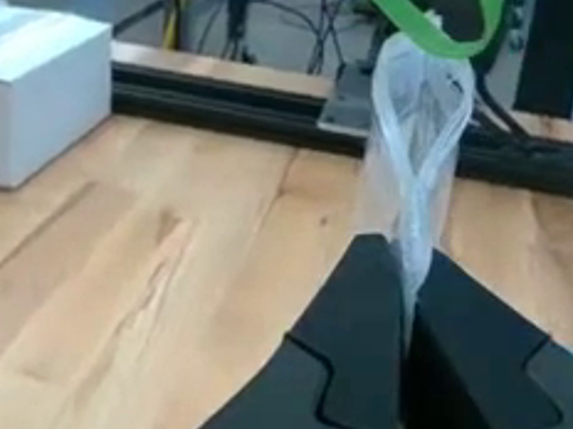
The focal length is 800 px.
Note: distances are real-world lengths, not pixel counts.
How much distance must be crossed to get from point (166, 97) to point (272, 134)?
0.100 m

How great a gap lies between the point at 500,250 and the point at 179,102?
0.973 feet

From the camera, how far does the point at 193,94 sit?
27.81 inches

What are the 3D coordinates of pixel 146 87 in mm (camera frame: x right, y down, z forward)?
(-122, -112, 700)

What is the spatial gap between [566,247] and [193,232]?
259mm

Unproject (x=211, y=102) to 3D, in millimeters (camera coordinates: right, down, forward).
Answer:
(-65, -98, 687)

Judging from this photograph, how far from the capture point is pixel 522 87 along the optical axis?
999 mm

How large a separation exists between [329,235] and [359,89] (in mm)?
228

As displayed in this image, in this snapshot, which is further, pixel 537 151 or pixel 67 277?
pixel 537 151

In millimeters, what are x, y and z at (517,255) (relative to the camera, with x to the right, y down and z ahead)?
(157, 27, 543)

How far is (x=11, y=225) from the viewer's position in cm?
51.4

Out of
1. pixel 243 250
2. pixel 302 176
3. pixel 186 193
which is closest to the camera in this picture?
pixel 243 250

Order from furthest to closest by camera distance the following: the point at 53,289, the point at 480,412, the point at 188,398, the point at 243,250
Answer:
1. the point at 243,250
2. the point at 53,289
3. the point at 188,398
4. the point at 480,412

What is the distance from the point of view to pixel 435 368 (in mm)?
77

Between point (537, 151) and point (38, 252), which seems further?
point (537, 151)

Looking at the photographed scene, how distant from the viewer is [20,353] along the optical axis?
0.410 metres

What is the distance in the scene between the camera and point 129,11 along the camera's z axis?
3.284 metres

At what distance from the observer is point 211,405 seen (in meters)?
0.391

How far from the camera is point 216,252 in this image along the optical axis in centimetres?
51.0

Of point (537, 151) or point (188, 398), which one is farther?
point (537, 151)

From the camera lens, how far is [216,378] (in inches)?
16.09

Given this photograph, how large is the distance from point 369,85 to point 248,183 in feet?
0.652

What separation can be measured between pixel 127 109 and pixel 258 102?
11.2 centimetres
